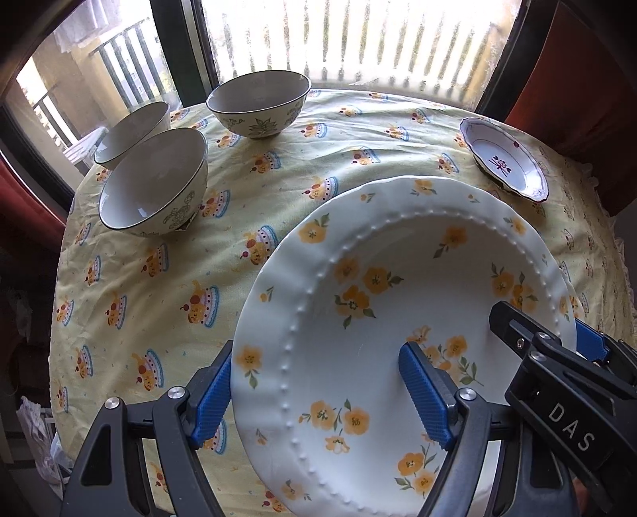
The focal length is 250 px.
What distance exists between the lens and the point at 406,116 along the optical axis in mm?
308

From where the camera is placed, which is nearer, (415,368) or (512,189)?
(415,368)

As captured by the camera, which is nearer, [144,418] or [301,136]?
[144,418]

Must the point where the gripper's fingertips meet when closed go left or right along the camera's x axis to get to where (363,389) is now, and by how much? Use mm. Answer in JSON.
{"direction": "right", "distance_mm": 22}

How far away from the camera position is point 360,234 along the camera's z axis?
107mm

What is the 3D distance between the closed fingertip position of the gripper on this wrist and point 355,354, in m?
0.023

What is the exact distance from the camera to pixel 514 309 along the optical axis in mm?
97

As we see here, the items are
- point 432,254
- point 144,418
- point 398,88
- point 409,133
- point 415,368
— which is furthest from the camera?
point 398,88

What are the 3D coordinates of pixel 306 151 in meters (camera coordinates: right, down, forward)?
(-0.017, -0.154, 0.269)

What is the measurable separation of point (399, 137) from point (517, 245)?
0.255 metres

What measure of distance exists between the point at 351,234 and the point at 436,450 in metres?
0.130

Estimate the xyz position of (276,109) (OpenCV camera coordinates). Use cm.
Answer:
(-4.6, -17.3, 20.5)

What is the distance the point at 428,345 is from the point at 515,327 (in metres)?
0.049

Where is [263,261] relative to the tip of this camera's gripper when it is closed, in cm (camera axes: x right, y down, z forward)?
(-5.1, -4.9, 8.6)

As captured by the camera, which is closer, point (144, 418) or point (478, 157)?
point (144, 418)

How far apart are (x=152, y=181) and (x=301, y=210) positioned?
17.1cm

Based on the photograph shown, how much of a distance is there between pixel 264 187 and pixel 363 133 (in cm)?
15.9

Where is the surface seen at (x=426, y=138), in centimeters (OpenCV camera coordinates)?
(15.3, -20.3, 29.1)

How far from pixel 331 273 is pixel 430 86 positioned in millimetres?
2333

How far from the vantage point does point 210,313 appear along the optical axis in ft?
0.654

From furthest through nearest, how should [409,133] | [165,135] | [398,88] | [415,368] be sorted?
[398,88], [409,133], [165,135], [415,368]

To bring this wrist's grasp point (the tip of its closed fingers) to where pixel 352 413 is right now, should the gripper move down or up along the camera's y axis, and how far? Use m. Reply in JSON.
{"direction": "down", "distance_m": 0.033}

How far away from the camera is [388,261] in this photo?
0.387ft

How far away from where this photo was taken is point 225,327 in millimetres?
196

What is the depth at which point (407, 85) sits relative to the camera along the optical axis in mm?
1498

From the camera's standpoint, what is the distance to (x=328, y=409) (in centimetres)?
10.3

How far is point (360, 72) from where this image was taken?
142.7 centimetres
